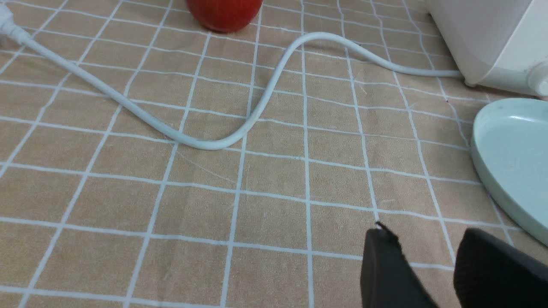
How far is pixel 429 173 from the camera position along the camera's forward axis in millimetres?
295

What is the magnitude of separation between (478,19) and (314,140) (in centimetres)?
22.7

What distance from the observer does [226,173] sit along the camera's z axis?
10.11 inches

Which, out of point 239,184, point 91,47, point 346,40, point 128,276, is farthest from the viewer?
point 346,40

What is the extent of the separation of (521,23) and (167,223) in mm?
326

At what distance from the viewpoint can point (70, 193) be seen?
0.741 feet

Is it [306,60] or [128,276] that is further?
[306,60]

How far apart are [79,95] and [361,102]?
0.749ft

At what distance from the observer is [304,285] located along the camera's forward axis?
0.693ft

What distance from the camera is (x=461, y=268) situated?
0.11m

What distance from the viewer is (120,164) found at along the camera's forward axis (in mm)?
246

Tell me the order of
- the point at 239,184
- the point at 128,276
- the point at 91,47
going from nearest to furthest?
1. the point at 128,276
2. the point at 239,184
3. the point at 91,47

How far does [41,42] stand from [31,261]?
20.9 cm

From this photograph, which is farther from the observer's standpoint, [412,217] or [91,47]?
[91,47]

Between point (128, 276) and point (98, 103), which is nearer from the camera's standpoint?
point (128, 276)

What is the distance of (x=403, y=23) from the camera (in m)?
0.48

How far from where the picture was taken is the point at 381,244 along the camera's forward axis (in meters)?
0.10

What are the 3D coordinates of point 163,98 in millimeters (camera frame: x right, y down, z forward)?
(-88, -47, 298)

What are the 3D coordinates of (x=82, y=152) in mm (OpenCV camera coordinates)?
(-125, -4, 248)

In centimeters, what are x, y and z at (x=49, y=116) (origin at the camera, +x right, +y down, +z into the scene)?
(-15.5, -2.9, 26.4)

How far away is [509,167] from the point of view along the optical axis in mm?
314

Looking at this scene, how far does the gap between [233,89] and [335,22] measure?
0.19 metres
